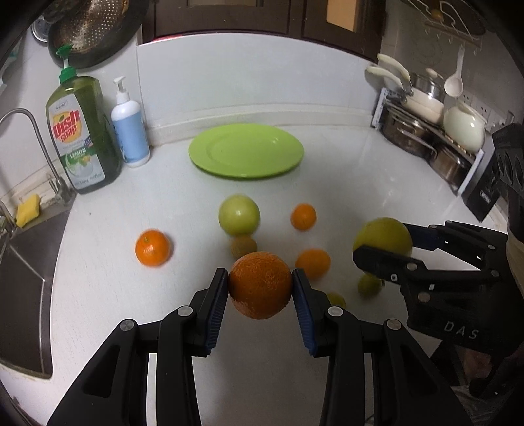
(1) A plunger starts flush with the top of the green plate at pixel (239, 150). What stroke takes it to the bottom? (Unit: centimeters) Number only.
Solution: 1.6
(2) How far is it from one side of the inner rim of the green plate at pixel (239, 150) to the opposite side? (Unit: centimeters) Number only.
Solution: 19.6
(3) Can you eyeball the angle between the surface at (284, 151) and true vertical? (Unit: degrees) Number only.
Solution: 74
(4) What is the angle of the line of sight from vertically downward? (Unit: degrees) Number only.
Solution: 45
